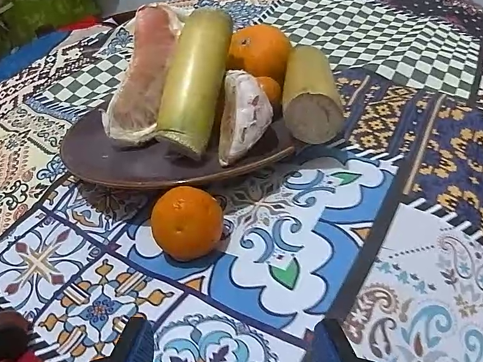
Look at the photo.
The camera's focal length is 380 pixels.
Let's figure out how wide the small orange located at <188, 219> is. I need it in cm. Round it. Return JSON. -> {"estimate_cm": 4}
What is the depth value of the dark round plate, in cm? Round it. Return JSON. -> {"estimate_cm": 26}
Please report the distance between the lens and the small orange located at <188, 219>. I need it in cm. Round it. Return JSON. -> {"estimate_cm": 18}
